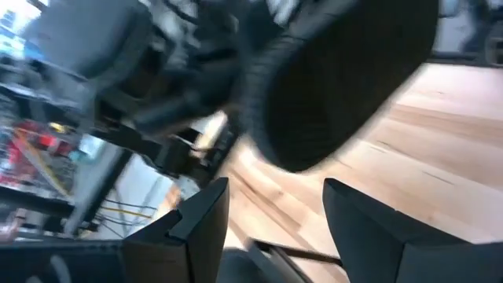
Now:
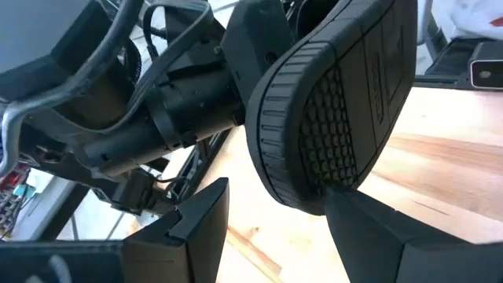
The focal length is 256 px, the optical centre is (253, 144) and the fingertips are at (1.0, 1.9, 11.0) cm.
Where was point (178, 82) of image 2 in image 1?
[205, 65]
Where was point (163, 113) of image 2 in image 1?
[193, 90]
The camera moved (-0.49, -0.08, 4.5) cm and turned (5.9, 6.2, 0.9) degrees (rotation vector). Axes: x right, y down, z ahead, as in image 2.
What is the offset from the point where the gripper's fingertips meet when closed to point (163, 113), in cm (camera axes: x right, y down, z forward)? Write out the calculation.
Same point in image 1: (193, 90)
Lens distortion: small
Corrected for the turn = (193, 90) rotated by (-5.9, -6.2, -0.9) degrees = (163, 117)
Parallax in y = 117 - 113 = 4 px, too small to triangulate
Depth ≈ 16.1 cm
Right of the camera = (x - centre x) · depth / focal length = (163 - 253) · 16.1 / 256 = -5.7 cm
Down from the camera = (y - centre y) · depth / focal length = (113 - 144) · 16.1 / 256 = -1.9 cm
Offset = (right, down, depth) - fingertips = (-5.7, -1.9, 16.1) - (1.0, 1.9, 11.0) = (-6.7, -3.8, 5.1) cm
Between the fingers? no
